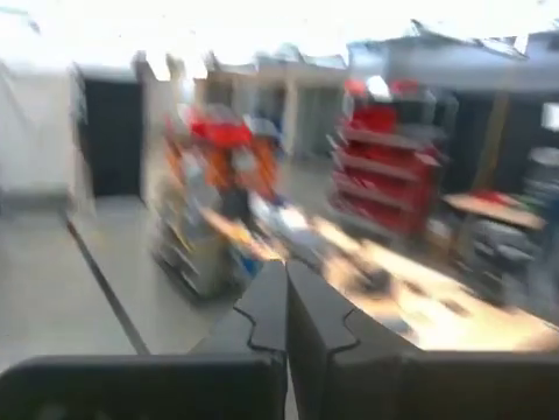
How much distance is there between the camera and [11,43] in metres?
3.566

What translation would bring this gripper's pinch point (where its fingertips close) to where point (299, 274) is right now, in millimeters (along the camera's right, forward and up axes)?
(4, -16, 4)

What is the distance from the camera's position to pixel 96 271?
3.331 meters

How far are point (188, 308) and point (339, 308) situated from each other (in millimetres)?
3006

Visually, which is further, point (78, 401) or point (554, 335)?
point (554, 335)

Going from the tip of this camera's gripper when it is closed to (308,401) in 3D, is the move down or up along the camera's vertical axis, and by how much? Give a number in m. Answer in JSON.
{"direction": "down", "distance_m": 0.020}

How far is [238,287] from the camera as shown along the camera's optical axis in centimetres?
311.0

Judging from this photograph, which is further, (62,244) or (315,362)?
(62,244)

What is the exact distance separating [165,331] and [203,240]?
2.251 ft

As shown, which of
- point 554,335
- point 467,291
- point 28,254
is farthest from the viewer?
point 28,254

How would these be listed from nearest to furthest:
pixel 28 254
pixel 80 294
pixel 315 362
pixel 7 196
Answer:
1. pixel 315 362
2. pixel 80 294
3. pixel 28 254
4. pixel 7 196

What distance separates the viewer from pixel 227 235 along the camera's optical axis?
2274 mm

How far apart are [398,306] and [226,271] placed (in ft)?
5.488

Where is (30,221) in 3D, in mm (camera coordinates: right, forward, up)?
(-3054, 4368, -136)

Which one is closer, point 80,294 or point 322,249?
point 322,249

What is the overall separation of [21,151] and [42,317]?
2.374m

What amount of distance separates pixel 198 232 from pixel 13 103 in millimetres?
2839

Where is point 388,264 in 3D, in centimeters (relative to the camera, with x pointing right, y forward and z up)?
(56.1, 201.7, -28.3)

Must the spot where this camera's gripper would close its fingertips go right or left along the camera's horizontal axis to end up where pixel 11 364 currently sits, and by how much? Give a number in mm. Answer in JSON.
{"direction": "left", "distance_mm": 1564}

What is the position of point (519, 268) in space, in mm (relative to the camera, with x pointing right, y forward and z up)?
(1176, 1942, -290)

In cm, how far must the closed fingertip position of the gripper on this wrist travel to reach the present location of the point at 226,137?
243.7

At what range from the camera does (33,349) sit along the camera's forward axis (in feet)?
7.217

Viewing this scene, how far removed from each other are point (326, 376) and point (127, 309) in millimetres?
3027

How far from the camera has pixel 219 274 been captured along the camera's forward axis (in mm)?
2942

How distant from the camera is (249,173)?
263.7 centimetres

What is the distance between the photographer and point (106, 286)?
3.062m

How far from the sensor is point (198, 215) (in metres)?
2.684
